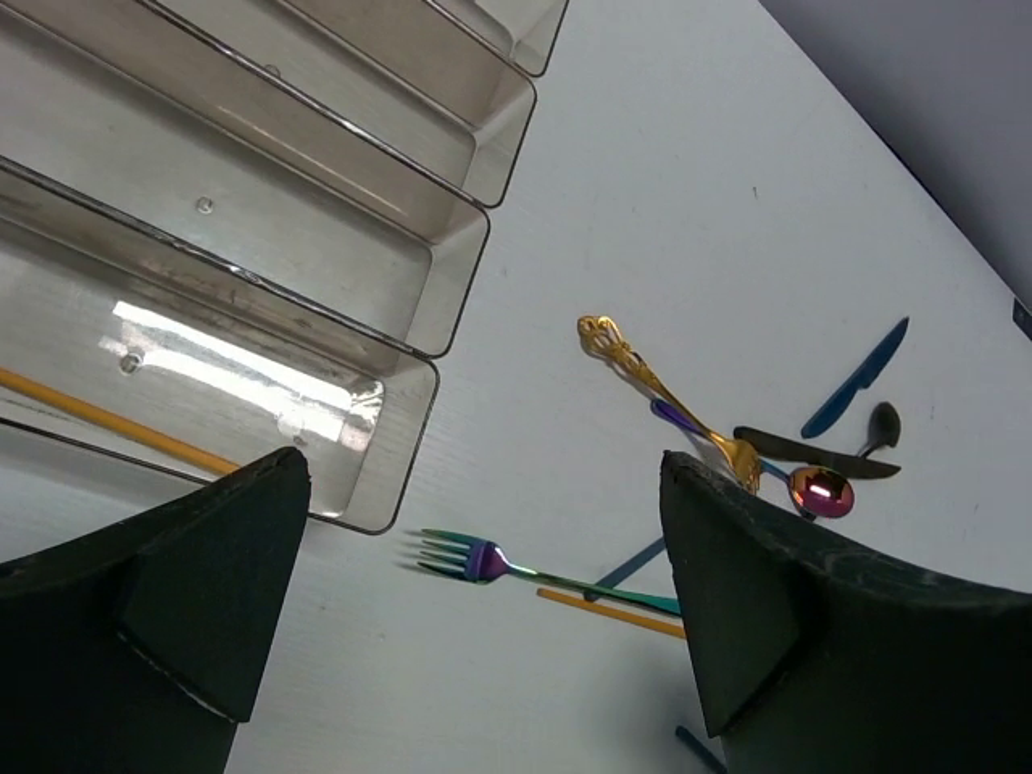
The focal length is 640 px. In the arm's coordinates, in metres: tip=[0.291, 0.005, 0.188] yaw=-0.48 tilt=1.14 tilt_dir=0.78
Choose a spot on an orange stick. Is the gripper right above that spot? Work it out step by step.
Orange stick: pixel (94, 415)
Where the gripper would land: (284, 479)
Offset right in the picture ≈ -0.078 m
Offset up in the picture ≈ 0.025 m
Picture right, in the arm's axes = (cos(yaw), sin(yaw)) = (cos(-0.48), sin(-0.48)) = (0.887, -0.462)
Picture up, in the arm's axes = (-sin(yaw), cos(yaw)) = (0.462, 0.887)
Move = offset right × picture right + offset up × picture up = -0.078 × (0.887, -0.462) + 0.025 × (0.462, 0.887) = (-0.058, 0.058) m
Target = tip + move = (0.291, 0.005) + (-0.058, 0.058) = (0.233, 0.063) m
Length of the move = √((-0.058)² + 0.058²) = 0.082 m
Lined up (within 0.02 m)? 0.082 ≥ 0.02, so no
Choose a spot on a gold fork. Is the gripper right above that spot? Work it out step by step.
Gold fork: pixel (603, 339)
Where the gripper would land: (284, 479)
Offset right in the picture ≈ 0.192 m
Offset up in the picture ≈ 0.092 m
Picture right, in the arm's axes = (cos(yaw), sin(yaw)) = (cos(-0.48), sin(-0.48)) = (0.887, -0.462)
Picture up, in the arm's axes = (-sin(yaw), cos(yaw)) = (0.462, 0.887)
Move = offset right × picture right + offset up × picture up = 0.192 × (0.887, -0.462) + 0.092 × (0.462, 0.887) = (0.213, -0.007) m
Target = tip + move = (0.291, 0.005) + (0.213, -0.007) = (0.504, -0.002) m
Length of the move = √(0.213² + (-0.007)²) = 0.213 m
Lined up (within 0.02 m)? 0.213 ≥ 0.02, so no
